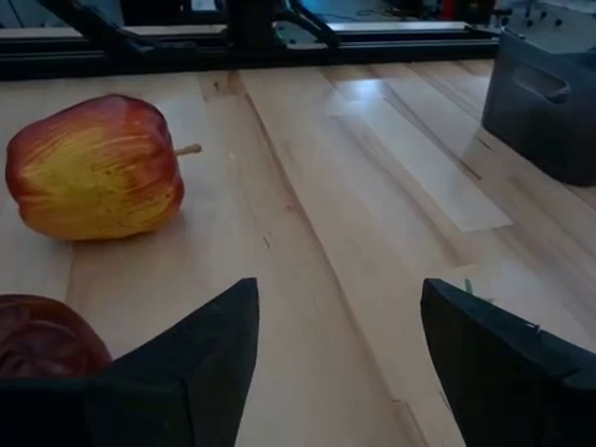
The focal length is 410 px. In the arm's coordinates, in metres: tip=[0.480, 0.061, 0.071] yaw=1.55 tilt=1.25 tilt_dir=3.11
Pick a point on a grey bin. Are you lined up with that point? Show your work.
Grey bin: pixel (595, 106)
Spot straight below the gripper: (327, 429)
Offset right in the image ≈ 0.186 m
Offset up in the image ≈ 0.190 m
Image right, in the arm's axes = (cos(yaw), sin(yaw)) = (cos(1.55), sin(1.55)) = (0.021, 1.000)
Image up, in the arm's axes = (-sin(yaw), cos(yaw)) = (-1.000, 0.021)
Move = offset right × image right + offset up × image up = 0.186 × (0.021, 1.000) + 0.190 × (-1.000, 0.021) = (-0.186, 0.190) m
Goal = tip + move = (0.480, 0.061) + (-0.186, 0.190) = (0.294, 0.251) m
Distance to move = √((-0.186)² + 0.190²) = 0.266 m
Lined up (within 0.02 m)? 0.266 ≥ 0.02, so no
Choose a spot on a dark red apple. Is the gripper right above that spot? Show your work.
Dark red apple: pixel (6, 335)
Spot straight below the gripper: (327, 429)
Offset right in the image ≈ -0.091 m
Offset up in the image ≈ -0.009 m (measured parallel to the ground, though from here the point appears above the landing spot)
Image right, in the arm's axes = (cos(yaw), sin(yaw)) = (cos(1.55), sin(1.55)) = (0.021, 1.000)
Image up, in the arm's axes = (-sin(yaw), cos(yaw)) = (-1.000, 0.021)
Move = offset right × image right + offset up × image up = -0.091 × (0.021, 1.000) + (-0.009) × (-1.000, 0.021) = (0.007, -0.091) m
Goal = tip + move = (0.480, 0.061) + (0.007, -0.091) = (0.487, -0.030) m
Distance to move = √(0.007² + (-0.091)²) = 0.091 m
Lined up (within 0.02 m)? 0.091 ≥ 0.02, so no
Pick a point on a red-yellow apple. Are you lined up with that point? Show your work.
Red-yellow apple: pixel (93, 168)
Spot straight below the gripper: (327, 429)
Offset right in the image ≈ -0.113 m
Offset up in the image ≈ 0.094 m
Image right, in the arm's axes = (cos(yaw), sin(yaw)) = (cos(1.55), sin(1.55)) = (0.021, 1.000)
Image up, in the arm's axes = (-sin(yaw), cos(yaw)) = (-1.000, 0.021)
Move = offset right × image right + offset up × image up = -0.113 × (0.021, 1.000) + 0.094 × (-1.000, 0.021) = (-0.096, -0.111) m
Goal = tip + move = (0.480, 0.061) + (-0.096, -0.111) = (0.384, -0.050) m
Distance to move = √((-0.096)² + (-0.111)²) = 0.147 m
Lined up (within 0.02 m)? 0.147 ≥ 0.02, so no
